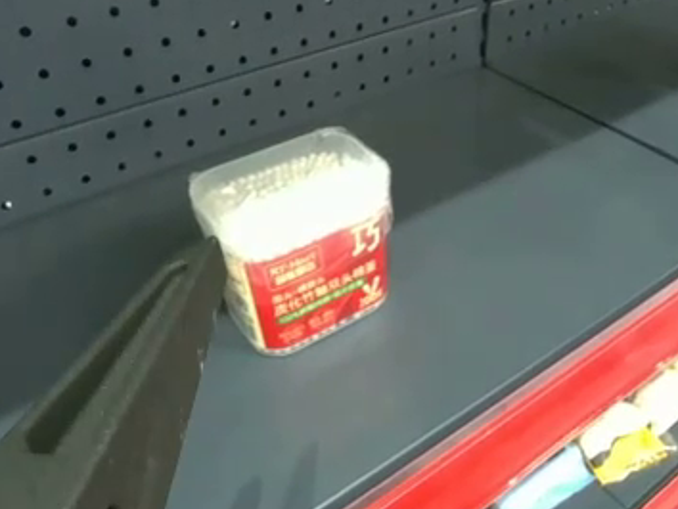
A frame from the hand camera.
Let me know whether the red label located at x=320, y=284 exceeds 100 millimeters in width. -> nope
